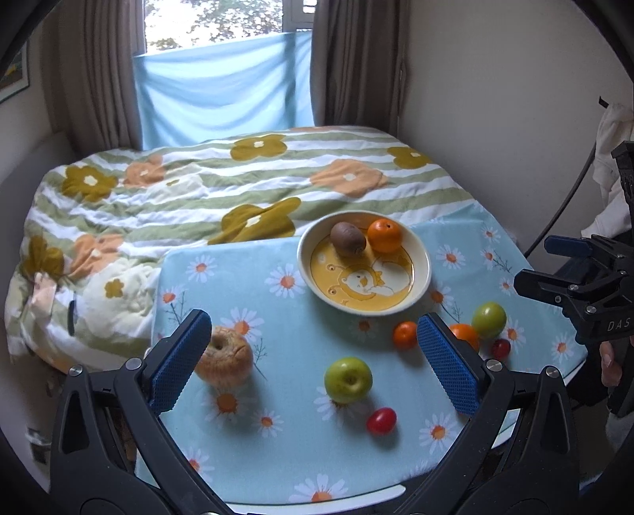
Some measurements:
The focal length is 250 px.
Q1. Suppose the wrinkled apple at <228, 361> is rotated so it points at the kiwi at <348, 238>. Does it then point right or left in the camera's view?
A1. right

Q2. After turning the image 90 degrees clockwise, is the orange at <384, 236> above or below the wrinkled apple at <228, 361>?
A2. below

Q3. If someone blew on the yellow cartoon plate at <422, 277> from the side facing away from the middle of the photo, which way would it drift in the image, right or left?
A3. left

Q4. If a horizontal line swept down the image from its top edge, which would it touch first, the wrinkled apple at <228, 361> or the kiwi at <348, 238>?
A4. the kiwi

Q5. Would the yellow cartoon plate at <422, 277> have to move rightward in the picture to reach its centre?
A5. no

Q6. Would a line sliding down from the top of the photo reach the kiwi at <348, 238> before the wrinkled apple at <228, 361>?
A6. yes

